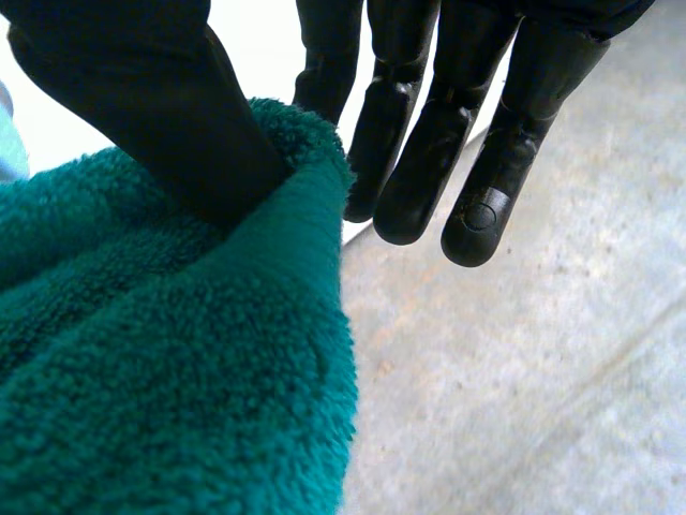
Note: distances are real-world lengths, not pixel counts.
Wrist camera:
Operator: Kindly provide the distance between pixel 412,489 and pixel 635,487.
Robot: 30.6 cm
Operator: Quick check: how far is pixel 406,364 from pixel 385,497?
Robot: 22.4 cm
Operator: Please estimate how far pixel 390,491 lies from pixel 354,452.
Robot: 9.0 cm
